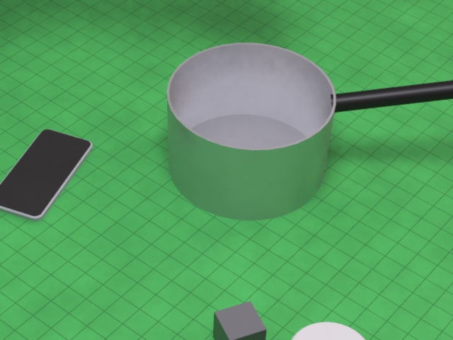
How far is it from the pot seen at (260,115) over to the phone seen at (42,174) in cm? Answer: 30 cm
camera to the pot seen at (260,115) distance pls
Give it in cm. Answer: 148 cm
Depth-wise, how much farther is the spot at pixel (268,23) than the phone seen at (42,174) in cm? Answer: 26 cm
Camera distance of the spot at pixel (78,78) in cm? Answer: 153 cm
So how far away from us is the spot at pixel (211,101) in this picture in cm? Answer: 145 cm
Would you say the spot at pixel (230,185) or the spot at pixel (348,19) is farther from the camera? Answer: the spot at pixel (348,19)
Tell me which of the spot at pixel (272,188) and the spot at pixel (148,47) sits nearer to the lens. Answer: the spot at pixel (272,188)
